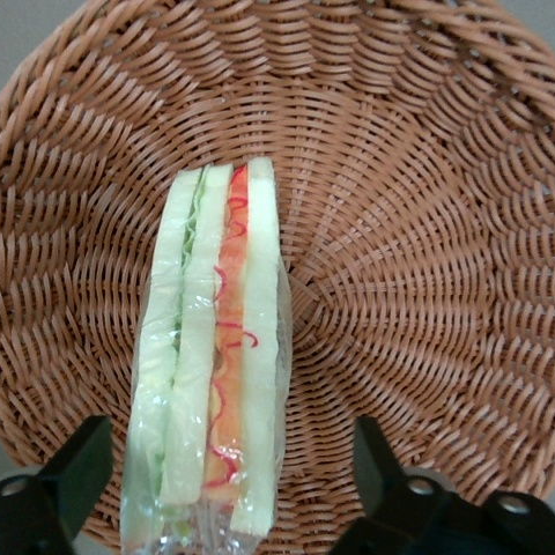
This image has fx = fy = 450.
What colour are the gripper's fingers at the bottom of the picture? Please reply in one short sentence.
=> The gripper's fingers are black.
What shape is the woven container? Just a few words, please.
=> Round and bowl-like
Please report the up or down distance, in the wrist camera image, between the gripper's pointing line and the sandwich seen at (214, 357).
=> Up 3.0 centimetres.
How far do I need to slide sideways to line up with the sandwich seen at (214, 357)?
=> Left 0.6 centimetres.
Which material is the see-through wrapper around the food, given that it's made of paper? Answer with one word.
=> Plastic
